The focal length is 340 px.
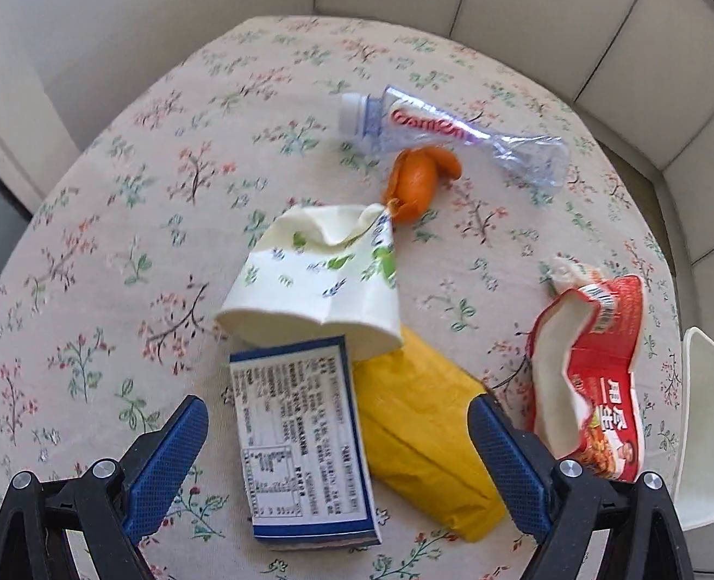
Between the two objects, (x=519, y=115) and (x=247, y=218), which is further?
(x=519, y=115)

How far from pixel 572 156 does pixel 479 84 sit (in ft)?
0.41

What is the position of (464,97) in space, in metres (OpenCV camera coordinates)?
(0.107, -0.188, 0.277)

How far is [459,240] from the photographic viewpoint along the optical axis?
0.21 meters

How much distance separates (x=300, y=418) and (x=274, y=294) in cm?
5.5

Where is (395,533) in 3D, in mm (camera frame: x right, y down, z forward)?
(22, 125, 140)

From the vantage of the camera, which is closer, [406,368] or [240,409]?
[240,409]

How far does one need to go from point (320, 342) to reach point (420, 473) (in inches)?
3.08

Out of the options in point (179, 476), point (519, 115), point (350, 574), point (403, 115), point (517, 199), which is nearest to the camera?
point (179, 476)

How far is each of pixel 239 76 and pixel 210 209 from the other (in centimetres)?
16.8

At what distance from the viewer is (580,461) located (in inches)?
4.61

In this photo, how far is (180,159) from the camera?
0.21 meters

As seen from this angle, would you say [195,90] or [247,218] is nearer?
[247,218]

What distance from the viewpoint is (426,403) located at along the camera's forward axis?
0.15m

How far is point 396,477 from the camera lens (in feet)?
0.46

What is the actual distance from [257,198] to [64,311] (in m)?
0.15

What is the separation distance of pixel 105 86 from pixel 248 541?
525 mm

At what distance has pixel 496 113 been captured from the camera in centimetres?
27.8

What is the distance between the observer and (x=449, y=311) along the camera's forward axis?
0.19m

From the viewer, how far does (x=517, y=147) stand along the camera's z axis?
202mm

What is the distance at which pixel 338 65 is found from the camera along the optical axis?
273mm

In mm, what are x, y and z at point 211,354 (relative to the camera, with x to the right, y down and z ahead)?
(-77, 34, 164)

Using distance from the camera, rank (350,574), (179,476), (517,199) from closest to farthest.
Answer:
1. (179,476)
2. (350,574)
3. (517,199)
